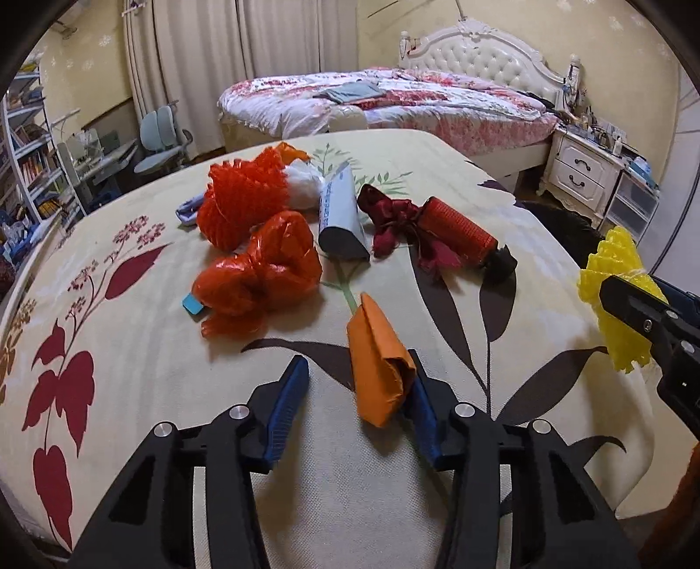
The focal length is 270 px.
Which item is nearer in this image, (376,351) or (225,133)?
(376,351)

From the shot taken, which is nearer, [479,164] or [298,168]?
[298,168]

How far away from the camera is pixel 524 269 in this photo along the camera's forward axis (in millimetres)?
166

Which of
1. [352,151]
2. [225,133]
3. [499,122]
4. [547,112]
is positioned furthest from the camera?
[225,133]

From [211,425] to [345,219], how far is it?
12.8cm

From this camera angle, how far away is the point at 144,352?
130 mm

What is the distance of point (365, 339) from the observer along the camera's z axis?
109 mm

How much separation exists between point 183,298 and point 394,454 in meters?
0.16

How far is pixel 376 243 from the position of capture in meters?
0.17

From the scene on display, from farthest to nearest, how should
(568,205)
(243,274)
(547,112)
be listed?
(568,205) > (547,112) > (243,274)

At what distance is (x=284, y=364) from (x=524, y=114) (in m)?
1.56

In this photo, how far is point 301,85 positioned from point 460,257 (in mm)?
1528

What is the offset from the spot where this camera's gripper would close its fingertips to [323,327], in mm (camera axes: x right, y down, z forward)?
(-15, -17, 10)

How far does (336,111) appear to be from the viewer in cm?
50.3

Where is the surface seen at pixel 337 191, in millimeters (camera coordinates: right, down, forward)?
(-10, -69, 172)

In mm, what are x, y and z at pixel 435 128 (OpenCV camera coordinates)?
(263, -519, 698)

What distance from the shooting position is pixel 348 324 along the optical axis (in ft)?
0.46

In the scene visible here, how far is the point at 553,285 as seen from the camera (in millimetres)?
157

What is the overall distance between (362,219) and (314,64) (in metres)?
3.14

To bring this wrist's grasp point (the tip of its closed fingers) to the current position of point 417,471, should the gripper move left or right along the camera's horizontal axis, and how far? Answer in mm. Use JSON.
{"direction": "right", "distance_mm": 28}

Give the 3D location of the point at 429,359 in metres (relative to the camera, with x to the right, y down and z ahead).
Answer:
(0.038, 0.032, 0.126)

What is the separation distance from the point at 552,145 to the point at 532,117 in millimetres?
418

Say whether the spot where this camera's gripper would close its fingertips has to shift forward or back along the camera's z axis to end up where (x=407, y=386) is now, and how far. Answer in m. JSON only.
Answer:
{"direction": "back", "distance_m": 0.036}

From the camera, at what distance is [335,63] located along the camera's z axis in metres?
2.22

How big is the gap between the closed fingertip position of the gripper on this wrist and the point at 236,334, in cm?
6.5

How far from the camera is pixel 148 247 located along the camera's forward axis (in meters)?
0.21

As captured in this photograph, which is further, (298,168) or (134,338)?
(298,168)
